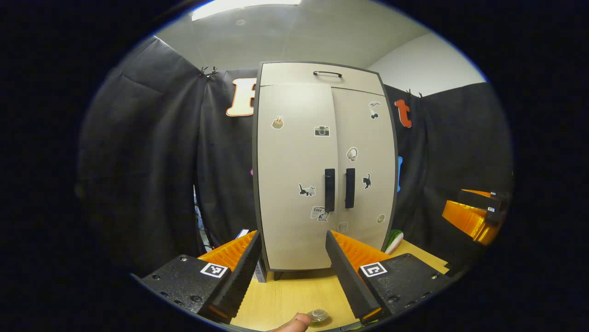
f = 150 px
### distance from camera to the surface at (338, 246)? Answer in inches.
That's 4.3 in.

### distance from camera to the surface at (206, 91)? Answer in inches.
That's 28.4 in.

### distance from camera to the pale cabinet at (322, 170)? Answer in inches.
That's 17.6 in.

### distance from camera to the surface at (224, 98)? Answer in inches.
That's 29.2 in.

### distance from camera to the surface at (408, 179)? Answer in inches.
That's 32.5 in.

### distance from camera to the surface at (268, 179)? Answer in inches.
That's 17.4 in.

